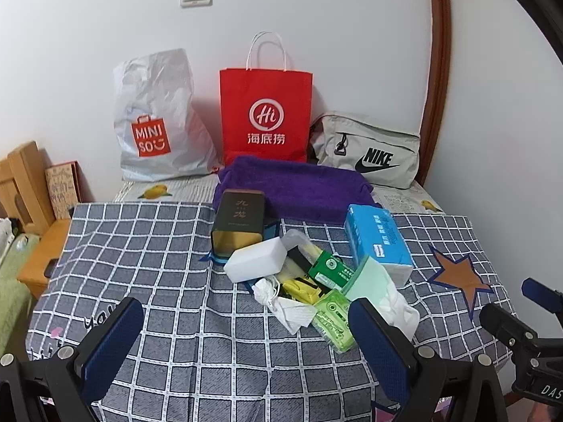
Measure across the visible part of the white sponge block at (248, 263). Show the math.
Actual size ≈ 9.2 cm
Endpoints: (225, 271), (286, 252)
Size in pixels = √((286 − 225)² + (271 − 252)²) = 64 px
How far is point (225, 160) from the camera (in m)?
0.656
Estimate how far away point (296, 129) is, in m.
0.585
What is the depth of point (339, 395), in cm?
22.1
